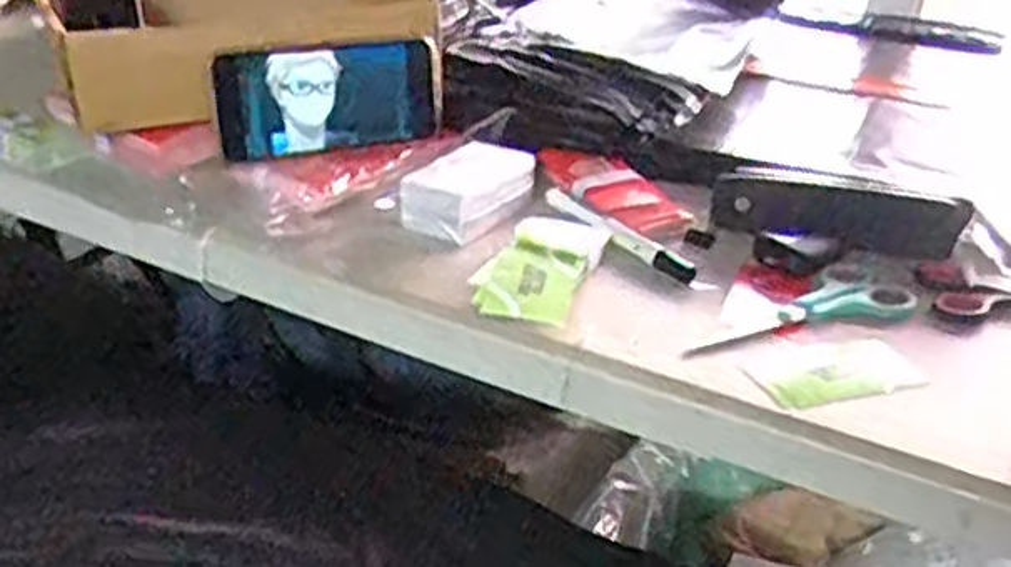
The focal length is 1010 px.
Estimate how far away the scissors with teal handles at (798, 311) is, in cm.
62.5
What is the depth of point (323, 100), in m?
0.725
